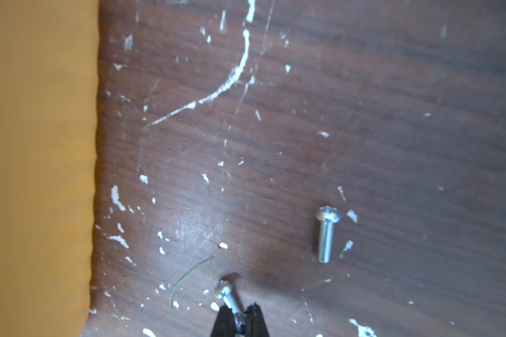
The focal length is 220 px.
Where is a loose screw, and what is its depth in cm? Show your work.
Pixel: (324, 236)
Endpoints: (327, 205), (329, 261)
Span in the image = √((329 − 327)² + (261 − 205)²) = 56 px
True span ≈ 2.4 cm
Depth = focal length × true span ÷ span in the image = 220 × 2.4 ÷ 56 = 9.4 cm
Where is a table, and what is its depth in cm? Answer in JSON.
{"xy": [381, 103], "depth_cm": 8.5}
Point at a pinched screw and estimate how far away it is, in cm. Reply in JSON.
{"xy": [228, 297], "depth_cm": 11.2}
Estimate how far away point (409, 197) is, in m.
0.09
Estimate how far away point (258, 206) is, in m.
0.10
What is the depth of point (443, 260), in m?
0.10
